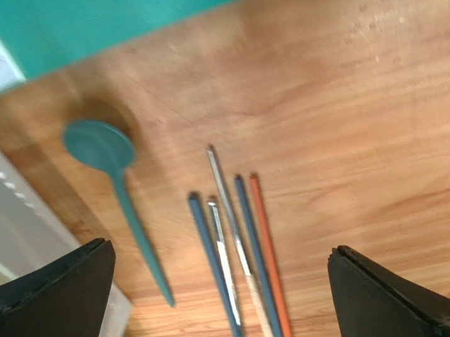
fingertips → the teal spoon (cm) = 13
gap fingertips the dark teal chopstick at (194, 201) (cm) = 12
